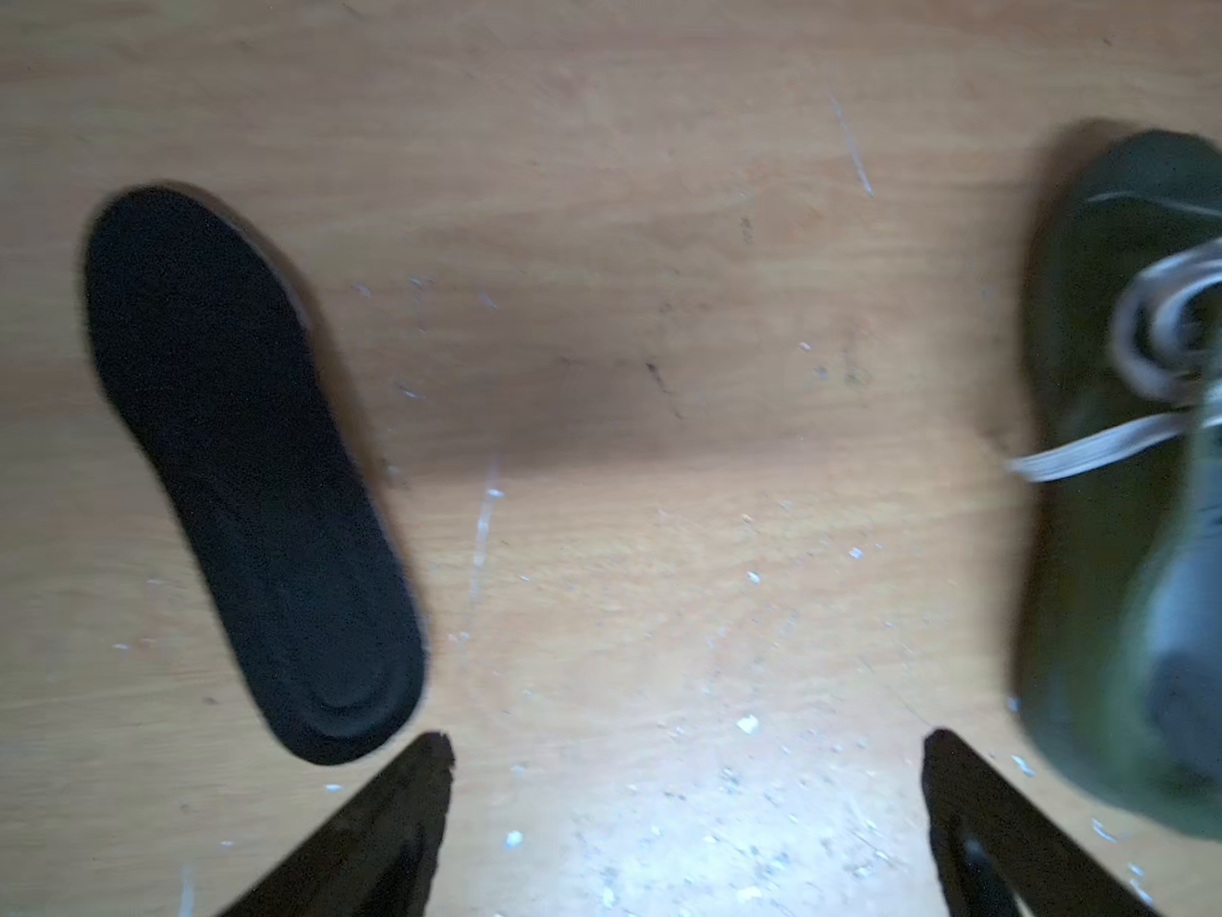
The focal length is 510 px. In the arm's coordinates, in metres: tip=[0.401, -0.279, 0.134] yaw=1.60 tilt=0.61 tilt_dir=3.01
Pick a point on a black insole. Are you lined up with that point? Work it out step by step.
Black insole: pixel (241, 477)
Going straight down, the gripper lands at: (638, 631)
Gap right in the image ≈ -0.160 m
Gap up in the image ≈ 0.060 m
Image right, in the arm's axes = (cos(yaw), sin(yaw)) = (cos(1.60), sin(1.60)) = (-0.029, 1.000)
Image up, in the arm's axes = (-sin(yaw), cos(yaw)) = (-1.000, -0.029)
Move = gap right * image right + gap up * image up = -0.160 * (-0.029, 1.000) + 0.060 * (-1.000, -0.029) = (-0.055, -0.162) m
Goal = tip + move = (0.401, -0.279) + (-0.055, -0.162) = (0.346, -0.441) m
Distance to move = sqrt((-0.055)^2 + (-0.162)^2) = 0.171 m
Lined up (within 0.02 m)? 0.171 >= 0.02, so no
